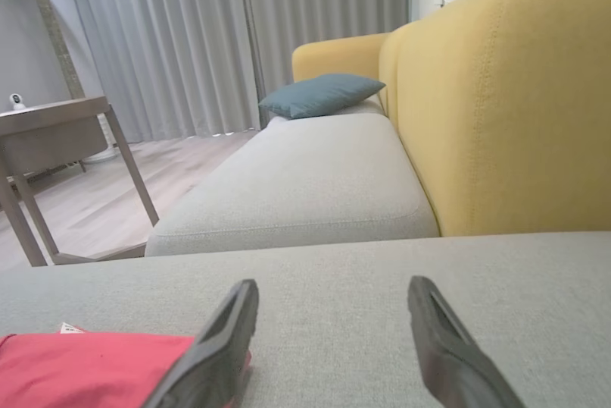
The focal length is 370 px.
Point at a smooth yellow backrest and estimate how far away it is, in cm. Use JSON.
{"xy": [547, 67], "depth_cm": 46.4}
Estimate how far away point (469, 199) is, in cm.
58.5
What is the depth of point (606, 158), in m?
0.505
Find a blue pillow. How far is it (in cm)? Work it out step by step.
Position in the image: (325, 94)
Endpoints: (270, 110), (376, 80)
Apparent span = √((376 − 270)² + (110 − 80)²) = 110 px
Real span ≈ 52.2 cm
Distance from the camera = focal length × real span / apparent span = 370 × 52.2 / 110 = 175.6 cm
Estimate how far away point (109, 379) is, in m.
0.233
